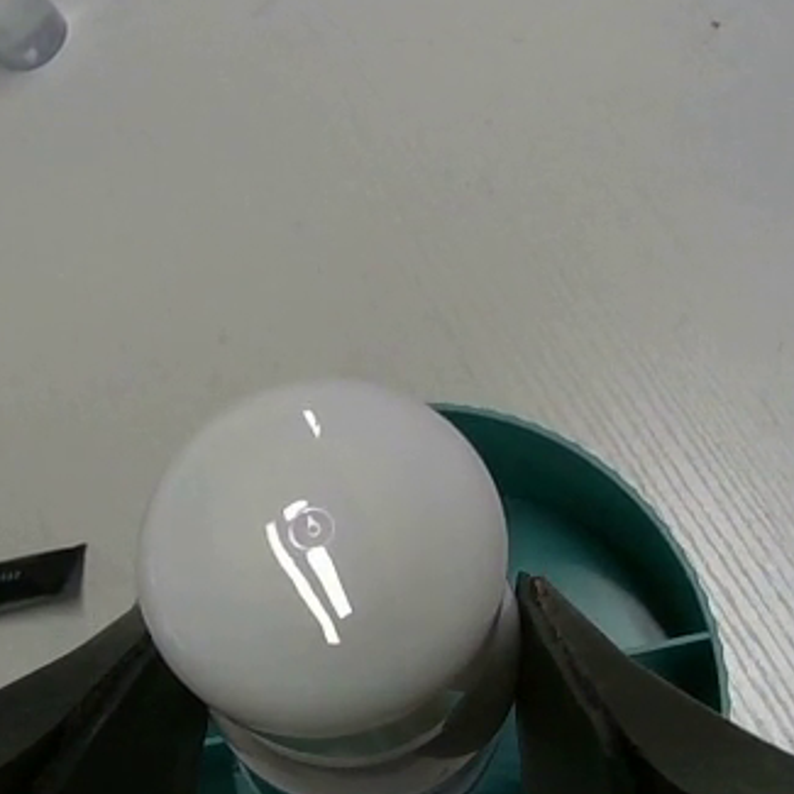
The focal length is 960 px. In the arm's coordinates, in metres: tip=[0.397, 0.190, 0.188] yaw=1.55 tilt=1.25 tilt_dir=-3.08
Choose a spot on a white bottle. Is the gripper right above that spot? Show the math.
White bottle: pixel (326, 599)
Spot straight below the gripper: (365, 599)
Error right in the picture ≈ 0.011 m (measured parallel to the ground, though from here the point appears left of the landing spot)
Error up in the picture ≈ -0.013 m
Picture right, in the arm's axes = (cos(yaw), sin(yaw)) = (cos(1.55), sin(1.55)) = (0.021, 1.000)
Picture up, in the arm's axes = (-sin(yaw), cos(yaw)) = (-1.000, 0.021)
Move = error right × picture right + error up × picture up = 0.011 × (0.021, 1.000) + (-0.013) × (-1.000, 0.021) = (0.013, 0.011) m
Goal = tip + move = (0.397, 0.190) + (0.013, 0.011) = (0.410, 0.201) m
Length of the move = √(0.013² + 0.011²) = 0.017 m
Lined up (within 0.02 m)? 0.017 < 0.02, so yes
